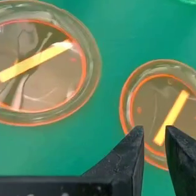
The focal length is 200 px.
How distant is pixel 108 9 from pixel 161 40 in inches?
3.76

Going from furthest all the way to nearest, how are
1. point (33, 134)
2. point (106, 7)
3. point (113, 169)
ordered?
1. point (106, 7)
2. point (33, 134)
3. point (113, 169)

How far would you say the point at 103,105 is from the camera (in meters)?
0.257

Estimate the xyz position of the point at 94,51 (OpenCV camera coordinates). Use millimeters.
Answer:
(-3, -63, 279)

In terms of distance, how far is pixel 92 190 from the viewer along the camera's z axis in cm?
3.5

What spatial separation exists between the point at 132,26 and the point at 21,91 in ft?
0.603

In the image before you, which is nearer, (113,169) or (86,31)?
(113,169)

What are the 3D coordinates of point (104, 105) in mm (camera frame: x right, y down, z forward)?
(10, 9, 258)

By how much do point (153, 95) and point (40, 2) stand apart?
0.643ft

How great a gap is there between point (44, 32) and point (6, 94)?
0.093 m

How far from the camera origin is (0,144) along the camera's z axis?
0.222 m

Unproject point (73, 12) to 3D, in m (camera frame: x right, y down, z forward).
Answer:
(-0.033, -0.120, 0.291)

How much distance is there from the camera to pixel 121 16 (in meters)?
0.308

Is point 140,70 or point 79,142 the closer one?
point 79,142

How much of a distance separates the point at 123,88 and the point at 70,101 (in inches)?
2.83

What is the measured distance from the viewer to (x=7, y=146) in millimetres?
223

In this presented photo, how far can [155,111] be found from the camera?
26.7cm

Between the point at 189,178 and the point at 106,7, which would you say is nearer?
the point at 189,178

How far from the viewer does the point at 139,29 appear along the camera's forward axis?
30.8cm

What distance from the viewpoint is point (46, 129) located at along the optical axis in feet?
0.771

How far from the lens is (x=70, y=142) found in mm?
236

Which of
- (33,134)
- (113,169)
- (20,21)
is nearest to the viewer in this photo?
(113,169)
